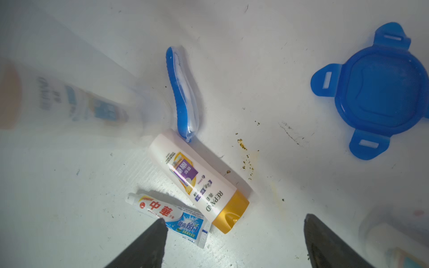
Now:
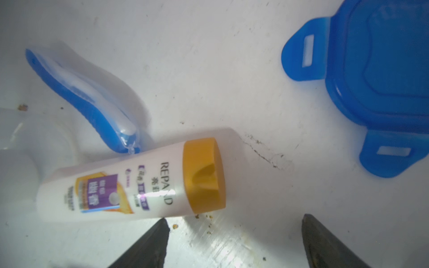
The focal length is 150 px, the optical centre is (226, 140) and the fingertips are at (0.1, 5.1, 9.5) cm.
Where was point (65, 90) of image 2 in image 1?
[175, 84]
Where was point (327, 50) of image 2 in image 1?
[338, 81]
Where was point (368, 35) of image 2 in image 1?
[361, 78]
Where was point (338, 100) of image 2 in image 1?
[341, 110]
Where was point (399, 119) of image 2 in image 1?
[373, 126]
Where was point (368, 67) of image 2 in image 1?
[359, 95]
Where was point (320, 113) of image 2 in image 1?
[329, 116]
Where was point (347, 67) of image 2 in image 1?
[347, 93]
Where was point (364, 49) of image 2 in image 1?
[358, 85]
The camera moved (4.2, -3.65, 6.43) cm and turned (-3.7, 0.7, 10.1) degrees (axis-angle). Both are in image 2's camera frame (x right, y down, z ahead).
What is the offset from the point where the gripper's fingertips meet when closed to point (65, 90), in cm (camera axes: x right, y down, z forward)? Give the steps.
Match in image 1: (175, 84)
Lens distortion: small
With the camera's turn undone = (175, 84) rotated by (3.7, -0.7, -10.1) degrees = (161, 83)
Parallax in x = 161 - 65 = 96 px
Pixels from centre = 161 - 226 = -65 px
Depth = (focal length × move right - pixels from centre × move ahead) / parallax = (150 × 4.2 - (-65) × 6.43) / 96 = (630 - (-417.95)) / 96 = 1047.95 / 96 = 10.9 cm
Right of the camera ≈ -11.8 cm
Down from the camera ≈ -3.4 cm
Offset = (right, down, depth) - fingertips = (-11.8, -3.4, 10.9) - (0.1, 5.1, 9.5) = (-11.9, -8.5, 1.4) cm
Between the fingers? no
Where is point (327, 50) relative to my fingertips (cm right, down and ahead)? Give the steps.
Match in image 1: (338, 81)
Lens distortion: small
With the camera's turn undone = (338, 81) rotated by (3.7, -0.7, -10.1) degrees = (326, 51)
Parallax in x = 326 - 327 = -1 px, too small to triangulate
Estimated depth ≈ 9.0 cm
Right of the camera ≈ 6.1 cm
Down from the camera ≈ -5.1 cm
Offset = (right, down, depth) - fingertips = (6.1, -5.1, 9.0) - (0.1, 5.1, 9.5) = (6.0, -10.2, -0.5) cm
Between the fingers? no
